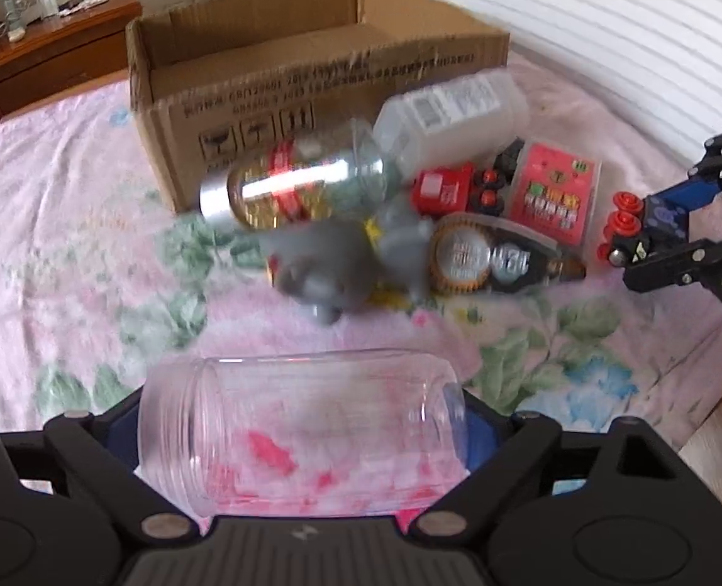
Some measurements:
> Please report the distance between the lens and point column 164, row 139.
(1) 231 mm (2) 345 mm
1
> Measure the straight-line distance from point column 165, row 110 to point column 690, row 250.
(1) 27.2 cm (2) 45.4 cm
1
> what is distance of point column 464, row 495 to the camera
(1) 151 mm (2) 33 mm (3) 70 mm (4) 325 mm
3
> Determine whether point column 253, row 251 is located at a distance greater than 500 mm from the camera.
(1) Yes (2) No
2
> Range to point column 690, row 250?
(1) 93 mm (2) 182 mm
2
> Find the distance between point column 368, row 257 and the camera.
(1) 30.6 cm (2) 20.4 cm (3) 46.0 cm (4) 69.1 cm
2
